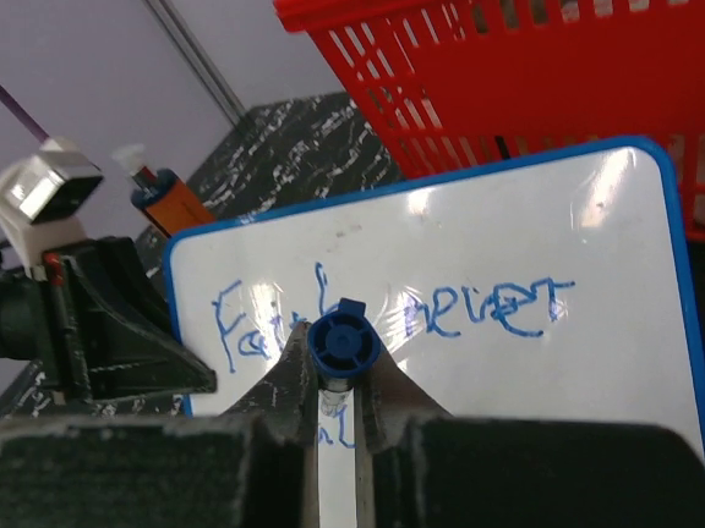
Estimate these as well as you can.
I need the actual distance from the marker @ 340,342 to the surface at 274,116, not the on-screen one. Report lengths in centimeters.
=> 80.1 cm.
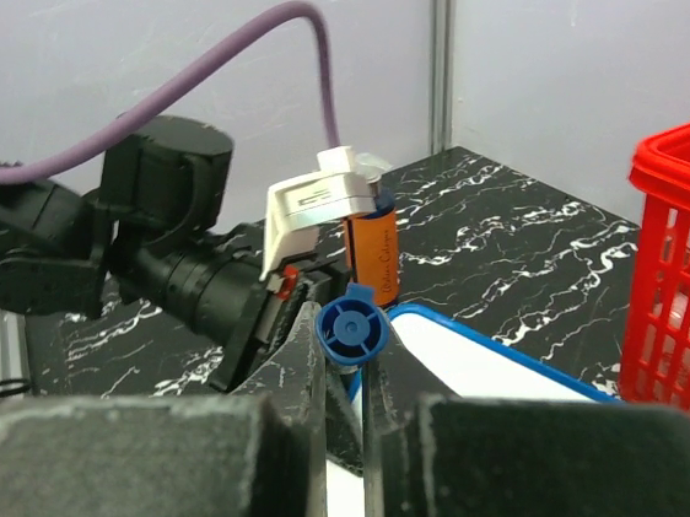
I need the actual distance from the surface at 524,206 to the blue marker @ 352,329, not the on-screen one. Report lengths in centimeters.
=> 65.3 cm.
